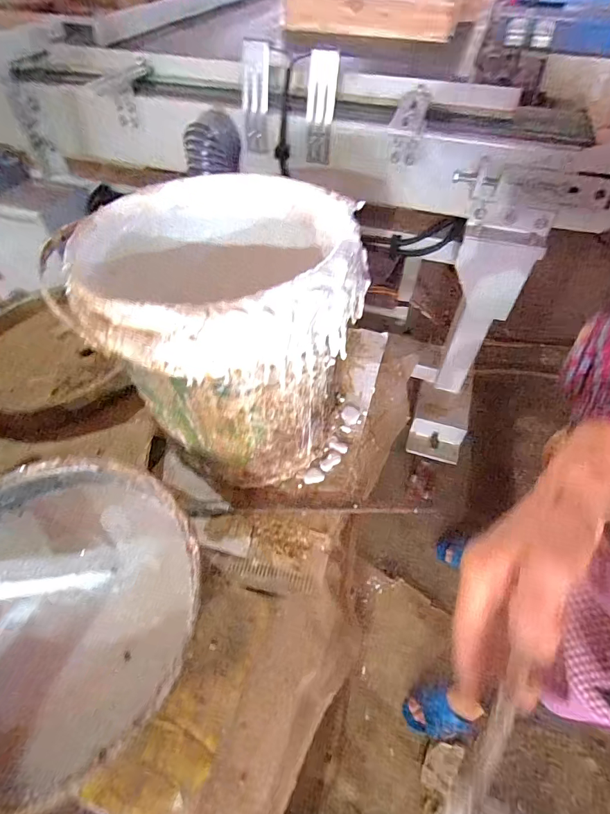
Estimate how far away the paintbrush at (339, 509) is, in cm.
47.5
